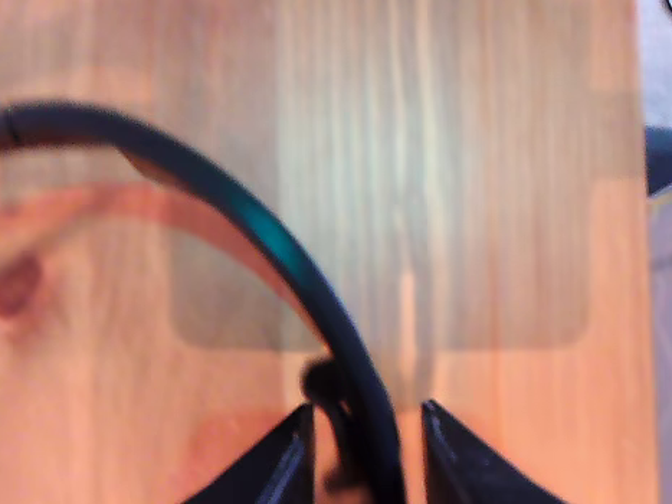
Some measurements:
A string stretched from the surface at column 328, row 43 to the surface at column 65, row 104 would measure 6.7 centimetres.
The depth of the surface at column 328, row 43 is 16.3 centimetres.
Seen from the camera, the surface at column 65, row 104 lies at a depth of 16.6 centimetres.
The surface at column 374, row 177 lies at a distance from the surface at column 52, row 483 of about 10.8 centimetres.
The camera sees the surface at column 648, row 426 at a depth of 15.0 centimetres.
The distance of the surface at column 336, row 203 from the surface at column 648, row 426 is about 9.0 centimetres.
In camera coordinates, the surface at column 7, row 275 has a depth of 16.4 centimetres.
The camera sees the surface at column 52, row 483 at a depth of 15.8 centimetres.
